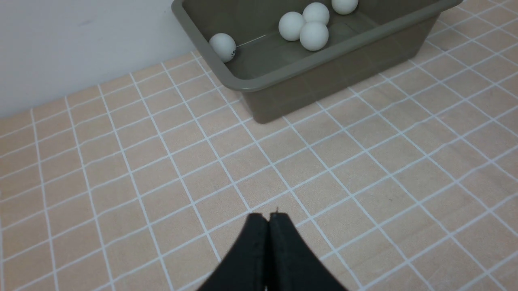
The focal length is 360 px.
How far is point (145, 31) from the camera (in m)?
0.514
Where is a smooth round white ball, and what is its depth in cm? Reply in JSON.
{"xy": [221, 43], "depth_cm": 50.1}
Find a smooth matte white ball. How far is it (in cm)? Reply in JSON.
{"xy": [315, 13], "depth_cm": 52.2}
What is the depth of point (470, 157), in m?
0.376
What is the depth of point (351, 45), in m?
0.373
